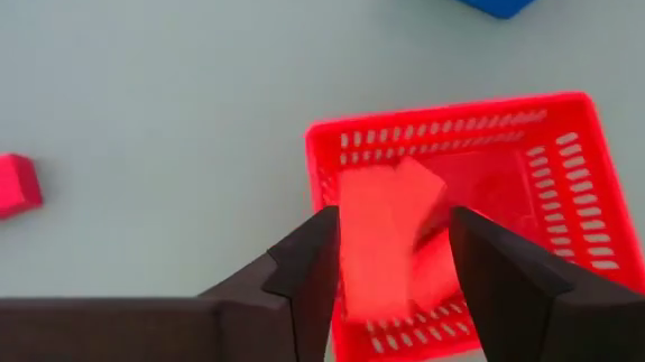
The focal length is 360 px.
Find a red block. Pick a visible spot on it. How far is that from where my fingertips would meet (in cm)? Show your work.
Where the fingertips would meet: pixel (395, 227), depth ≈ 11.0 cm
Red block: pixel (20, 197), depth ≈ 19.1 cm
Forward = object depth − fingertip depth = 19.1 − 11.0 = 8.1 cm
Right of the fingertips ≈ -19.2 cm
Down from the fingertips ≈ -0.1 cm
Total distance = √(forward² + right² + down²) = √(8.1² + (-19.2)² + (-0.1)²) = 20.8 cm
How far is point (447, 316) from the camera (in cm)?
17.8
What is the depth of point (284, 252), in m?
0.076
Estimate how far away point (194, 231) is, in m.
0.209
